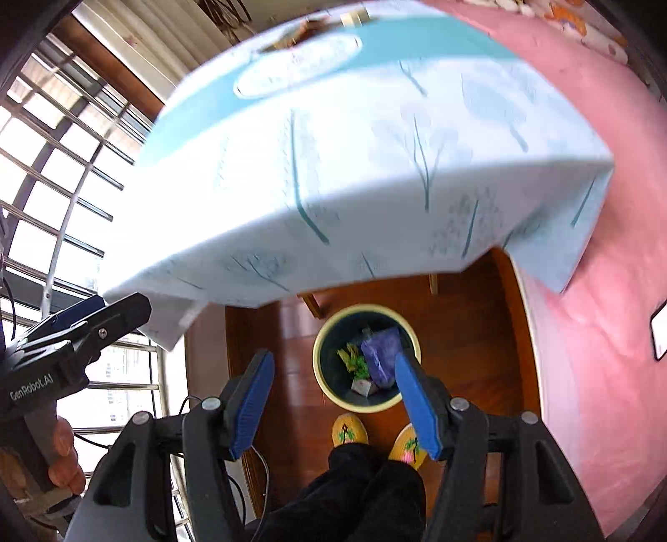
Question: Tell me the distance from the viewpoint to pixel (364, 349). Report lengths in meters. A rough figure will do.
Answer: 0.62 meters.

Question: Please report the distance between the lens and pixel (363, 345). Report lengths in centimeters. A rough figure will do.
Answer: 61 centimeters.

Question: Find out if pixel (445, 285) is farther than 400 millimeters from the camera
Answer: Yep.

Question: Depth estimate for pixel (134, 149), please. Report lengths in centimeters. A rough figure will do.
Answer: 60 centimeters.

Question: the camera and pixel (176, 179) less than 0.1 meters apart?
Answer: Nope.

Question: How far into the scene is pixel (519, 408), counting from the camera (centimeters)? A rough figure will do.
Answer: 58 centimeters.

